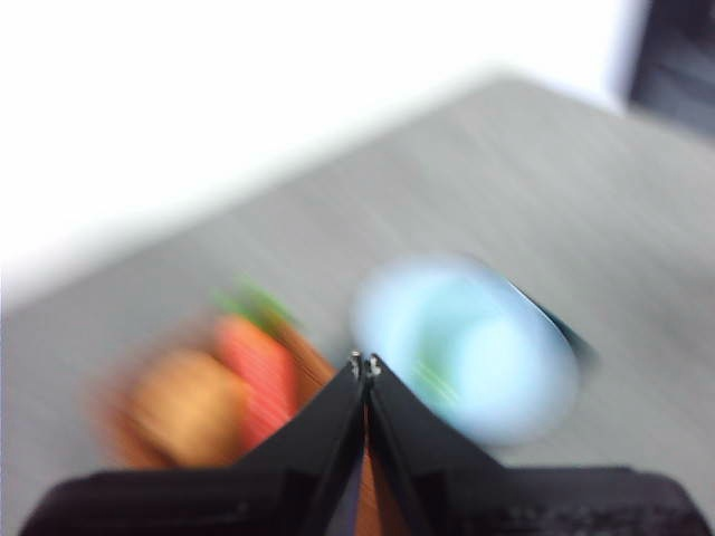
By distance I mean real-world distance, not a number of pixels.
what is distance between pixel (448,355) and pixel (375,125)
0.536 m

Is it pixel (555,218) or pixel (609,322) that's closer to the camera?
Pixel (609,322)

Checking: how far is pixel (223,460) from my camera right now?
0.486 m

If I'm looking through this camera, how far away is pixel (375,125)?
0.955 m

Can you measure pixel (132,112) to pixel (223,460)?
0.446 m

Which is nearer in depth, pixel (228,361) or pixel (132,112)?
Pixel (228,361)

Estimate how far pixel (228,361) lies from pixel (609,322) in the physical scene.
0.437 m

